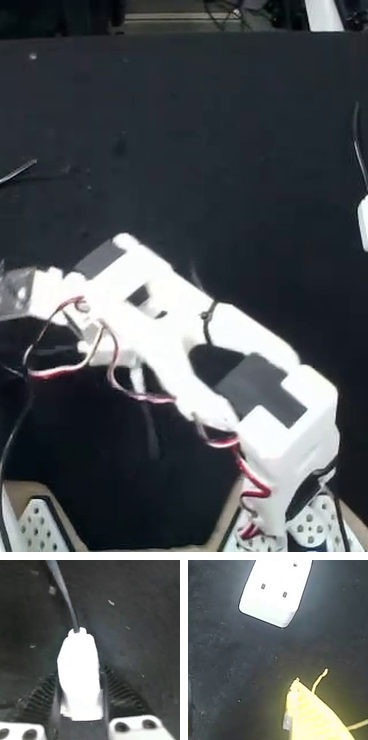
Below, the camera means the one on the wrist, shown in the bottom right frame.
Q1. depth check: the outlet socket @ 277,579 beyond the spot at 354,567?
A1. No

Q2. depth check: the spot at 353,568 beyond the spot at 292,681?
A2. Yes

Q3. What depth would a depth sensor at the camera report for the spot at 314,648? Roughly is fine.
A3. 8 inches

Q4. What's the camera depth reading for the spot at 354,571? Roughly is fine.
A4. 9 inches

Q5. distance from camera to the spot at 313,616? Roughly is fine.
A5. 8 inches

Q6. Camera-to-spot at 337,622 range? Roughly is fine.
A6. 8 inches

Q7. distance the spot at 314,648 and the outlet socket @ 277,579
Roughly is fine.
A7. 2 inches

